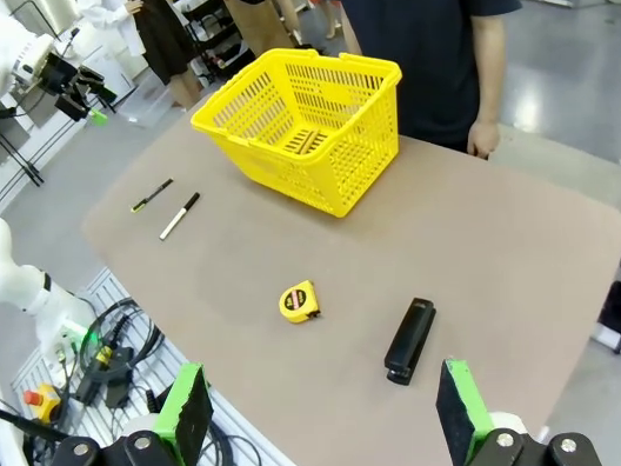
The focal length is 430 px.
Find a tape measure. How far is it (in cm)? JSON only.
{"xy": [298, 304], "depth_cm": 66.3}
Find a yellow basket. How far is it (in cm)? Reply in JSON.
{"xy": [306, 121], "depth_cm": 94.9}
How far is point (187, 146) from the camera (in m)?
1.11
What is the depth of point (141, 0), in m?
2.01
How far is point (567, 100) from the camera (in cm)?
201.6
